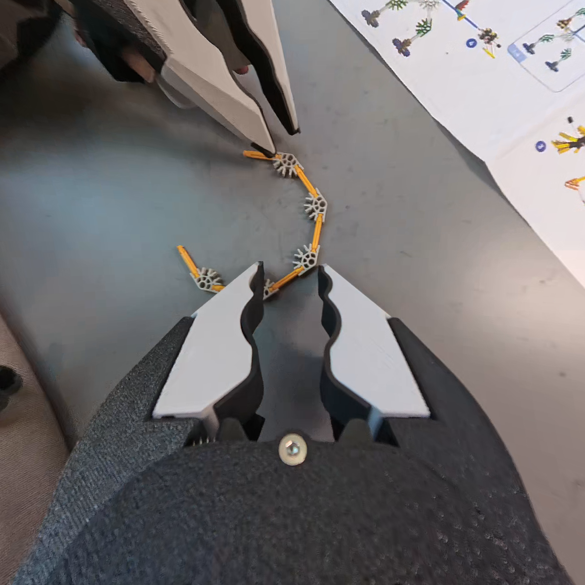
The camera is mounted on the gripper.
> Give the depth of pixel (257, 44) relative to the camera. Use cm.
12.4 cm
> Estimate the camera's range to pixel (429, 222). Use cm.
15.4 cm
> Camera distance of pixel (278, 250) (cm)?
15.9 cm
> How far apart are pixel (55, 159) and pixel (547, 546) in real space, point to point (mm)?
289 mm
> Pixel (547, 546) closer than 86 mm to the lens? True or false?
true
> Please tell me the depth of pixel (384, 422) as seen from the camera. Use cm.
6.2 cm
